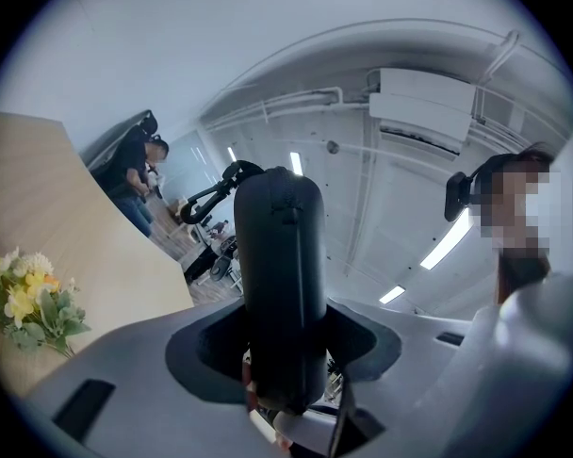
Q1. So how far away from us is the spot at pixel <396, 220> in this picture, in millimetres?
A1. 2306

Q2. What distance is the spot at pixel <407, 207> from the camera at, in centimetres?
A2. 200.5

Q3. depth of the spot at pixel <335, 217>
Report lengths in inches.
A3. 143.1

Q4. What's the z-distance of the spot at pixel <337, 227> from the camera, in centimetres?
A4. 379.9

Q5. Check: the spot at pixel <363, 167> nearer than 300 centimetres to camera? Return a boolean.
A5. true

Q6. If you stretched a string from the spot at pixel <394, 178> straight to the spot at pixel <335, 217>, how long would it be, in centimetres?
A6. 183.7

